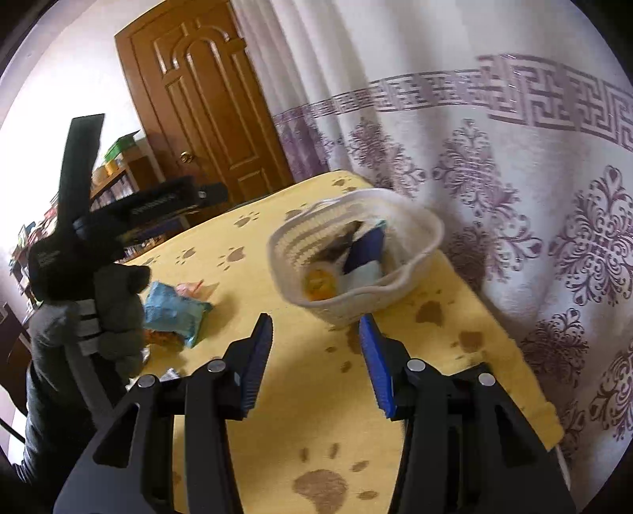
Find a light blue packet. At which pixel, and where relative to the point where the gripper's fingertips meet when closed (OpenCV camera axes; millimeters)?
(174, 312), offset (-180, 33, 141)

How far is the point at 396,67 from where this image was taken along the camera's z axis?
0.22 meters

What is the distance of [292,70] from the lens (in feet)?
2.55

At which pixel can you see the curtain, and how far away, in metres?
[514, 198], 0.132 metres

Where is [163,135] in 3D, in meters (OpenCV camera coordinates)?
(-0.916, -0.753, 1.127)

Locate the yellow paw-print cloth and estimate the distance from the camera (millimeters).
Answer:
(301,395), 196 millimeters

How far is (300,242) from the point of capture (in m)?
0.32

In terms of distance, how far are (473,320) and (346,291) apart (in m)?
0.13

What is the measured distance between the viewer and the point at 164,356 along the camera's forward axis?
280 mm

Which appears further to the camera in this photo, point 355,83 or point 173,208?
point 355,83

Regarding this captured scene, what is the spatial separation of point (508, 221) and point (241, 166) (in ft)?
4.70

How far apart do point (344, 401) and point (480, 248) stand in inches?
12.87

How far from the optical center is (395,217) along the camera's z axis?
0.941ft

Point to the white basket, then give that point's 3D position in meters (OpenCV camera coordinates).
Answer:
(396, 285), at (0.060, 0.019, 0.171)

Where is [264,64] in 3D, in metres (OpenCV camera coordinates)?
(-0.218, -0.853, 0.798)

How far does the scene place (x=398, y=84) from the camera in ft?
0.79

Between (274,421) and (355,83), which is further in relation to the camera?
(355,83)

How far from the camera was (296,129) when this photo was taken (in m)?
0.93

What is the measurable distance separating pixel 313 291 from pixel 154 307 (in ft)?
0.69

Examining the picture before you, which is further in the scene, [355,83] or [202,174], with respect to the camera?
[202,174]

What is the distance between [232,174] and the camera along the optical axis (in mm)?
1354
